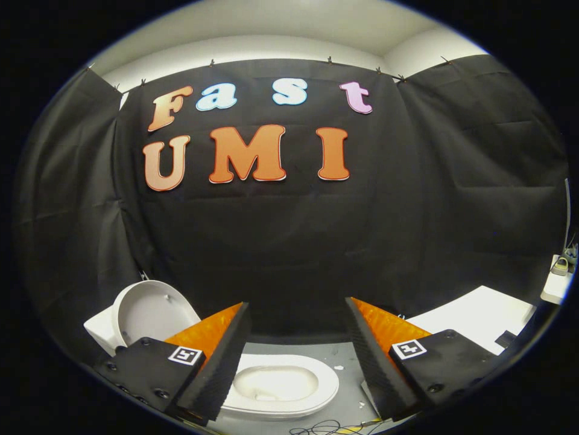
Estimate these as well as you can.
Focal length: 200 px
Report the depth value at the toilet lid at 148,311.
39.7 centimetres
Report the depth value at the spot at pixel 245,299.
105.1 centimetres
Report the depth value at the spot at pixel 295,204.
99.6 centimetres
